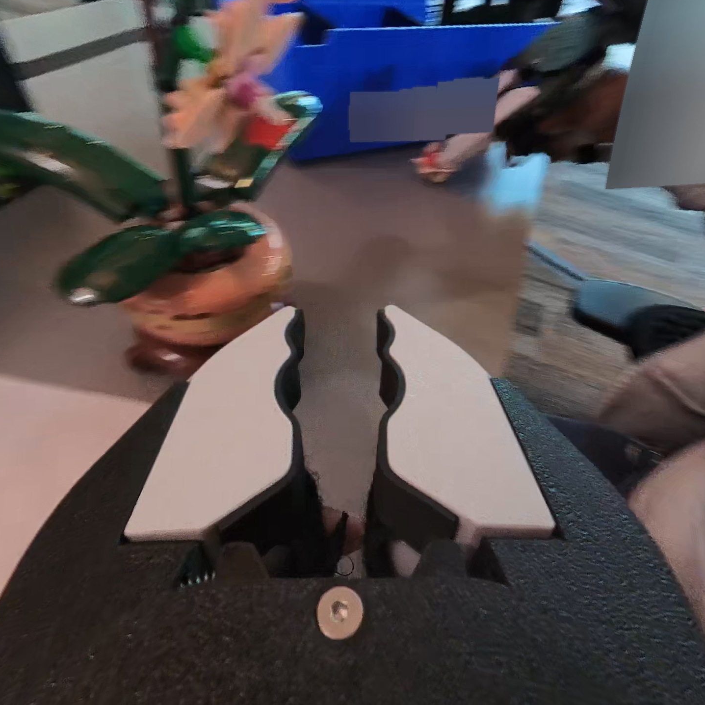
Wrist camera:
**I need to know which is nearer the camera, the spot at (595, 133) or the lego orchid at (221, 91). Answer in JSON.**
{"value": "lego orchid at (221, 91)"}

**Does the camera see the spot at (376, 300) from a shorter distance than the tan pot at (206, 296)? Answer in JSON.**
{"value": false}

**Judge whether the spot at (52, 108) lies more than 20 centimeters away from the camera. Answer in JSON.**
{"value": true}

